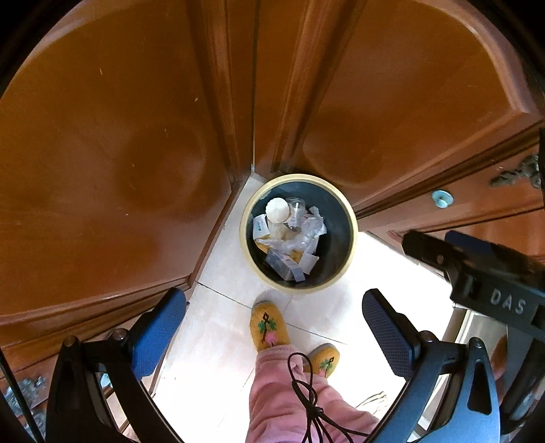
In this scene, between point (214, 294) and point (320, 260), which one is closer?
point (320, 260)

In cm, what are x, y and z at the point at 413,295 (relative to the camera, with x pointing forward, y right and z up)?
(64.4, 54.1, -24.7)

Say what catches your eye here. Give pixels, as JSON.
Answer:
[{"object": "black cord", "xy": [306, 391]}]

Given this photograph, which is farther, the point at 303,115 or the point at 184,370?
the point at 184,370

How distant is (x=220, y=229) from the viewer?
584 mm

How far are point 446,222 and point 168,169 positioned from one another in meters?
0.494

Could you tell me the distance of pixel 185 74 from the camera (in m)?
0.123

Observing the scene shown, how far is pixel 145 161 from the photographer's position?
14.3 cm

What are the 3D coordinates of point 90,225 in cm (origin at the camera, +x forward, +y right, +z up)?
(10.3, -12.2, 0.4)

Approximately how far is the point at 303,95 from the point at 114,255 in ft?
0.977

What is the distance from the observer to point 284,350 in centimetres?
49.7

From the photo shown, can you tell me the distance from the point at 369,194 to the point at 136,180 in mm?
425

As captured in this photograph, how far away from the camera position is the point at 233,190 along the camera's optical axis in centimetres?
54.3

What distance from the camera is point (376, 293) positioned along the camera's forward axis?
0.322 feet

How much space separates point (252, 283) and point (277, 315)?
120 millimetres

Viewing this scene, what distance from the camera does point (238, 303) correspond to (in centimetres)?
59.3

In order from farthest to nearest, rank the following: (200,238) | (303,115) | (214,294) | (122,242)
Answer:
(214,294), (200,238), (303,115), (122,242)

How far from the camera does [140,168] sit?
140 millimetres
